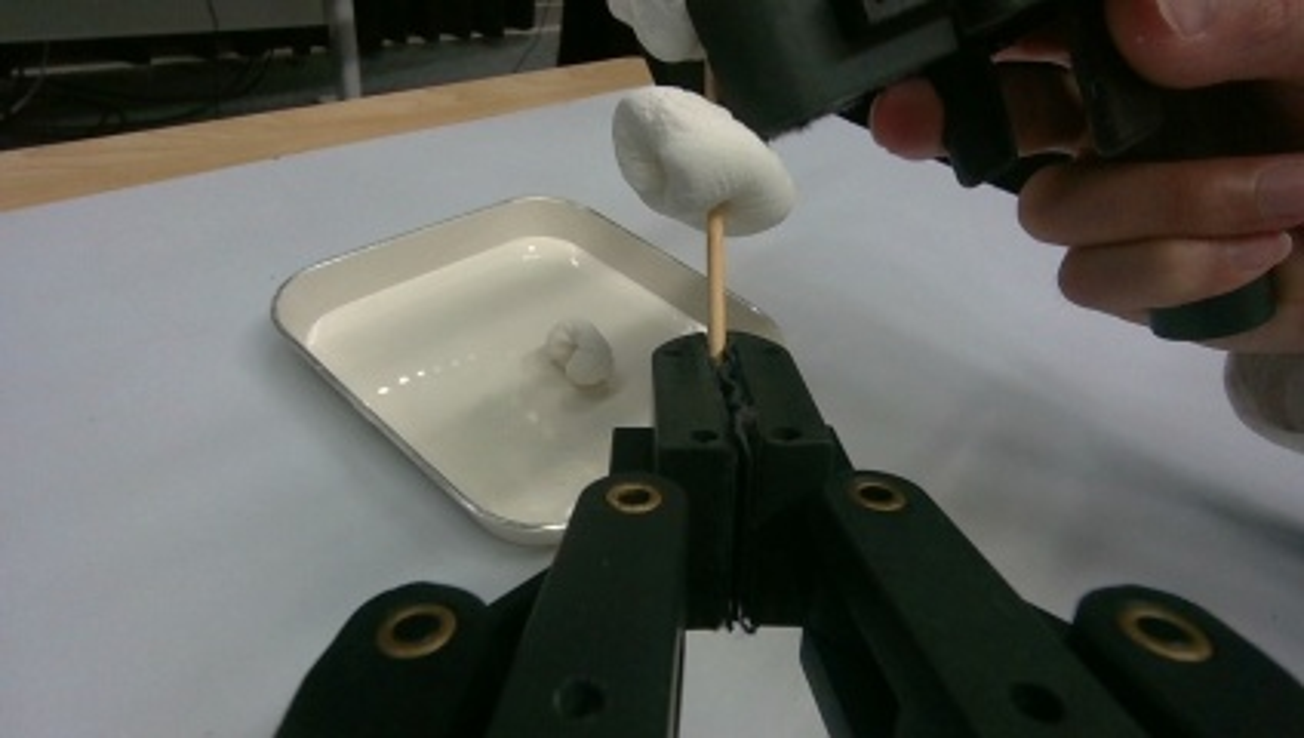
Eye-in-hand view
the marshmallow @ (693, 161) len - 1.1 inches
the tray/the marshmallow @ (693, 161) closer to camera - the marshmallow
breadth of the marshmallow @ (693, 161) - 0.6 inches
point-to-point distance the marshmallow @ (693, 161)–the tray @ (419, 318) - 8.1 inches
